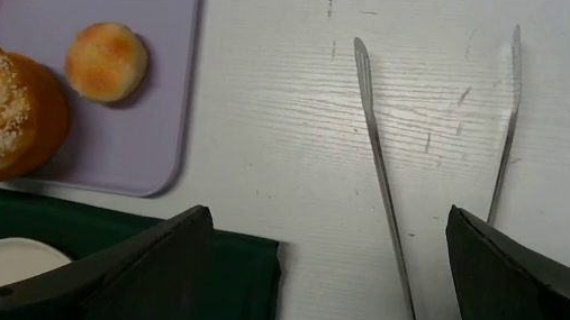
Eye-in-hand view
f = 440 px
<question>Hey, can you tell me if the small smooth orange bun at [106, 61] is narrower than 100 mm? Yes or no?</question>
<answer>yes</answer>
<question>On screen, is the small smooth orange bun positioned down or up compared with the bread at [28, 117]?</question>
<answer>up</answer>
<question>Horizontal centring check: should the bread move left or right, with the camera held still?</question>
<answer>right</answer>
